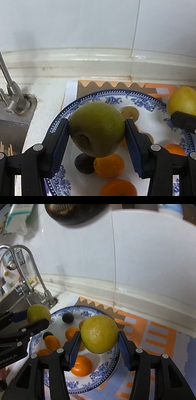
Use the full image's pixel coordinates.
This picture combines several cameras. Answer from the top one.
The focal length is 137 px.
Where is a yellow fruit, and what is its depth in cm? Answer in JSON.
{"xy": [184, 100], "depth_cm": 13.1}
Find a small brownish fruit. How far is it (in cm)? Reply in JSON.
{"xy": [130, 113], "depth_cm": 19.2}
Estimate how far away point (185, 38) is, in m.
0.235
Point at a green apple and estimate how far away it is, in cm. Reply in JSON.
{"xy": [96, 129], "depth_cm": 9.2}
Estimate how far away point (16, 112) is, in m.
0.229
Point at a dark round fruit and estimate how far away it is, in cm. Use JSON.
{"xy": [83, 163], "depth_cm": 13.9}
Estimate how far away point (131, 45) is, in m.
0.256
